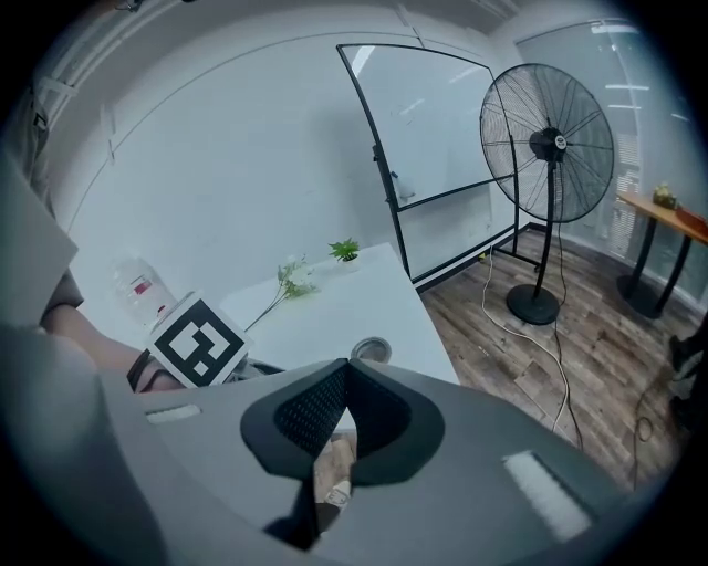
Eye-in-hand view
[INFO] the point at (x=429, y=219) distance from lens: 112.0 centimetres
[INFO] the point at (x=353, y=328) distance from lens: 31.4 centimetres
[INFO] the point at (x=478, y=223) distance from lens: 125.1 centimetres
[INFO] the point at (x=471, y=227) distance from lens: 124.4 centimetres
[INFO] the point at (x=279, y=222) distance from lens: 89.8 centimetres
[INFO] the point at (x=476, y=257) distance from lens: 141.3 centimetres
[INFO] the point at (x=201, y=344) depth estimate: 9.6 centimetres
